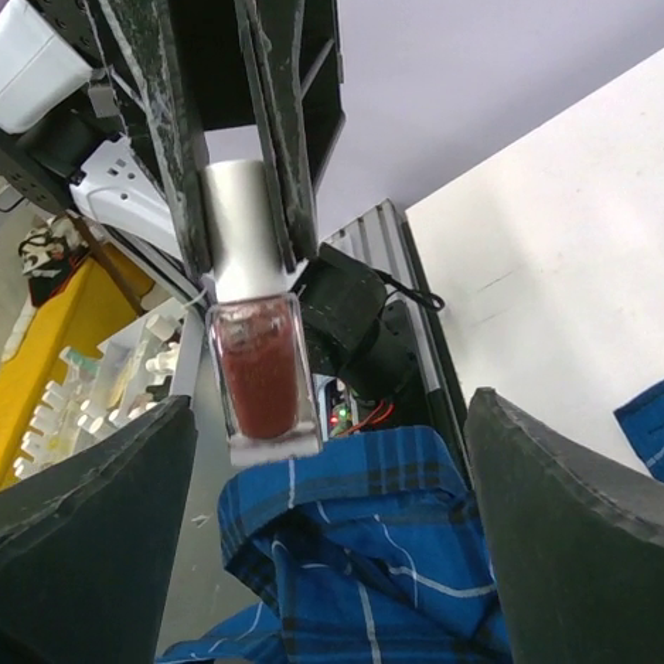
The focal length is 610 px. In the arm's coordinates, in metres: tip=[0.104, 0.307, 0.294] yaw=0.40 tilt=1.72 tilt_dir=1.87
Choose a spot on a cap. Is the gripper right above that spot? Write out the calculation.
Cap: pixel (248, 268)
Spot straight below the gripper: (334, 402)
Offset right in the image ≈ 0.006 m (as if seen from straight overhead; perspective puts the point's pixel left of the landing spot)
Offset up in the image ≈ 0.005 m
Image right, in the arm's axes = (cos(yaw), sin(yaw)) = (cos(0.40), sin(0.40)) = (0.921, 0.389)
Image up, in the arm's axes = (-sin(yaw), cos(yaw)) = (-0.389, 0.921)
Move = offset right × image right + offset up × image up = 0.006 × (0.921, 0.389) + 0.005 × (-0.389, 0.921) = (0.004, 0.007) m
Target = tip + move = (0.104, 0.307) + (0.004, 0.007) = (0.108, 0.314) m
Distance to move = √(0.004² + 0.007²) = 0.008 m
Lined up (within 0.02 m)? 0.008 < 0.02, so yes
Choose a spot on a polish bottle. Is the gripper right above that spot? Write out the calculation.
Polish bottle: pixel (256, 332)
Spot straight below the gripper: (334, 402)
Offset right in the image ≈ 0.004 m
Offset up in the image ≈ -0.007 m (as if seen from straight overhead; perspective puts the point's pixel above the landing spot)
Image right, in the arm's axes = (cos(yaw), sin(yaw)) = (cos(0.40), sin(0.40)) = (0.921, 0.389)
Image up, in the arm's axes = (-sin(yaw), cos(yaw)) = (-0.389, 0.921)
Move = offset right × image right + offset up × image up = 0.004 × (0.921, 0.389) + (-0.007) × (-0.389, 0.921) = (0.006, -0.005) m
Target = tip + move = (0.104, 0.307) + (0.006, -0.005) = (0.110, 0.302) m
Distance to move = √(0.006² + (-0.005)²) = 0.008 m
Lined up (within 0.02 m)? 0.008 < 0.02, so yes
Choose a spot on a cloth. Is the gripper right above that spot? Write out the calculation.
Cloth: pixel (353, 533)
Spot straight below the gripper: (334, 402)
Offset right in the image ≈ -0.100 m (as if seen from straight overhead; perspective puts the point's pixel right of the landing spot)
Offset up in the image ≈ 0.077 m (as if seen from straight overhead; perspective puts the point's pixel below the landing spot)
Image right, in the arm's axes = (cos(yaw), sin(yaw)) = (cos(0.40), sin(0.40)) = (0.921, 0.389)
Image up, in the arm's axes = (-sin(yaw), cos(yaw)) = (-0.389, 0.921)
Move = offset right × image right + offset up × image up = -0.100 × (0.921, 0.389) + 0.077 × (-0.389, 0.921) = (-0.122, 0.032) m
Target = tip + move = (0.104, 0.307) + (-0.122, 0.032) = (-0.018, 0.339) m
Distance to move = √((-0.122)² + 0.032²) = 0.126 m
Lined up (within 0.02 m)? 0.126 ≥ 0.02, so no
